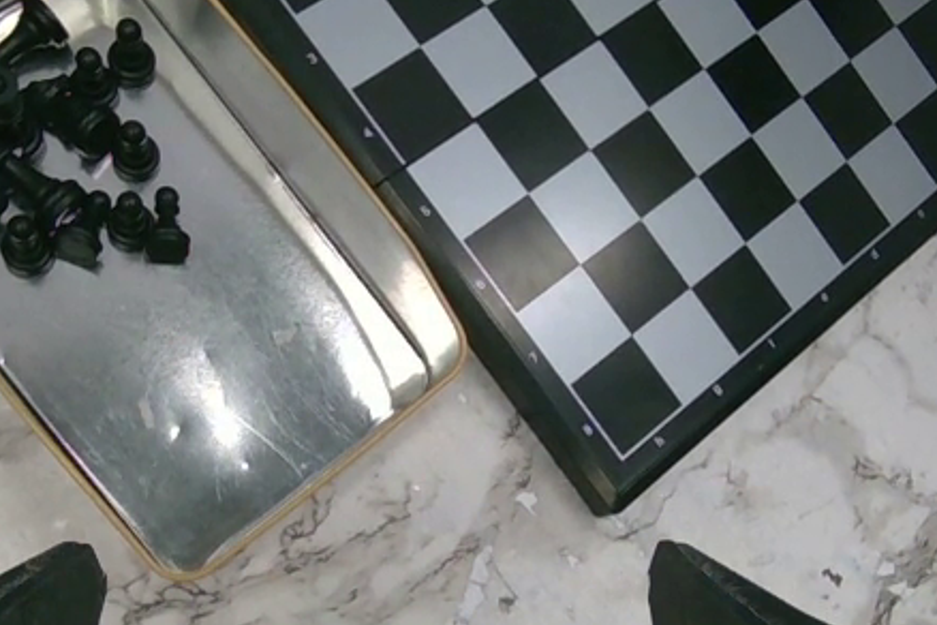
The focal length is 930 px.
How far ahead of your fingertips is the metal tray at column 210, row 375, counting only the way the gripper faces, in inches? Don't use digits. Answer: five inches
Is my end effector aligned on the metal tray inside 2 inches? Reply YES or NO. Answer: NO
